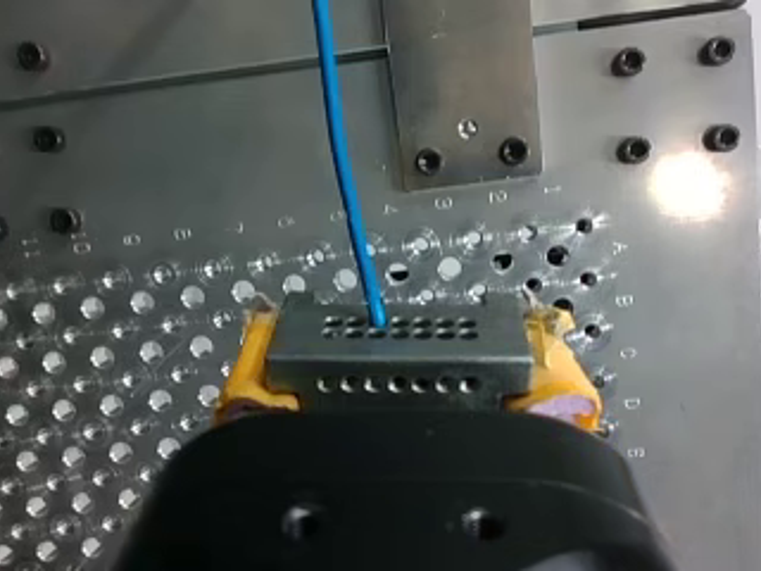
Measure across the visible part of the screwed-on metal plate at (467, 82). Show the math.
Physical size ≈ 5.6 cm
Edges: (390, 96), (537, 79)
Size in the image = √((537 - 390)² + (96 - 79)²) = 148 px
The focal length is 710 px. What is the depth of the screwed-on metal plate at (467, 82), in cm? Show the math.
Distance from the camera = focal length · physical size / size in the image = 710 · 5.6 / 148 = 26.9 cm
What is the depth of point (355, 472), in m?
0.080
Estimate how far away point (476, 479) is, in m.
0.079
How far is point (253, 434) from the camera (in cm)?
8.6
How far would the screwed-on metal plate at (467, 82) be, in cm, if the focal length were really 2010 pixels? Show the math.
Distance from the camera = focal length · physical size / size in the image = 2010 · 5.6 / 148 = 76.1 cm
